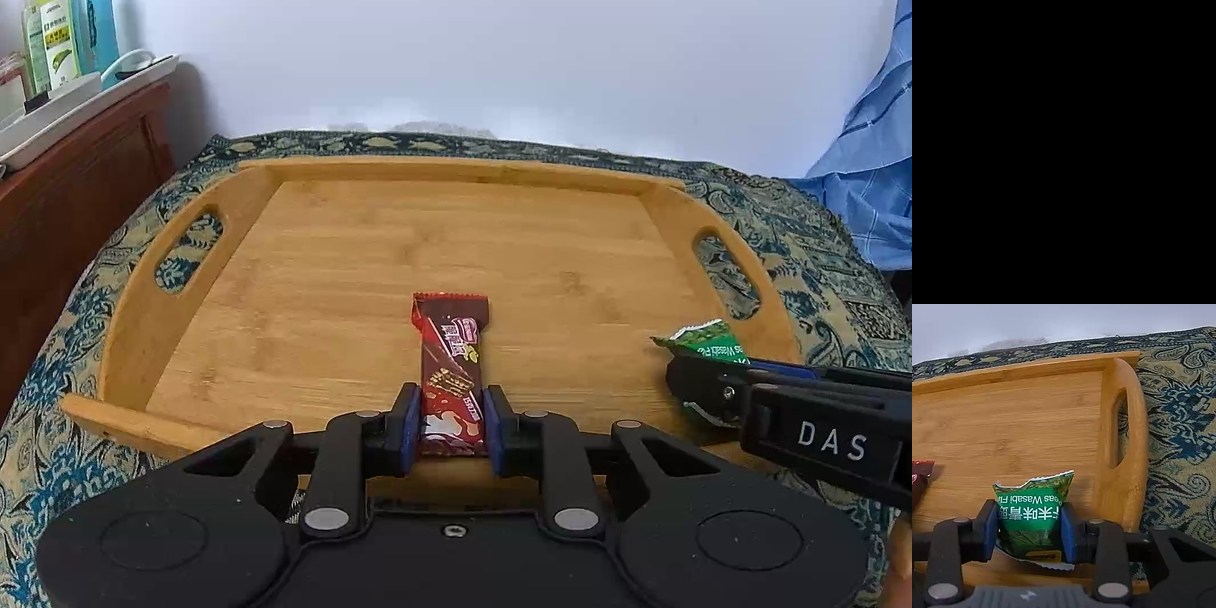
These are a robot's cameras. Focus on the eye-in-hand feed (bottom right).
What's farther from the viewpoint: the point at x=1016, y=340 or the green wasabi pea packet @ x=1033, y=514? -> The point at x=1016, y=340 is the more distant one.
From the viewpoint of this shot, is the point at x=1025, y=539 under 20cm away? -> Yes
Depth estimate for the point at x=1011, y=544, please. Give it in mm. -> Looks like 135mm.
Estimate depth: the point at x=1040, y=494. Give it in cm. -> Somewhere near 14.2cm.
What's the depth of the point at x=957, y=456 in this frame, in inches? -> It's roughly 9.8in from the lens.
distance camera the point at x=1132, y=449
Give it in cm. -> Its depth is about 17.5cm.
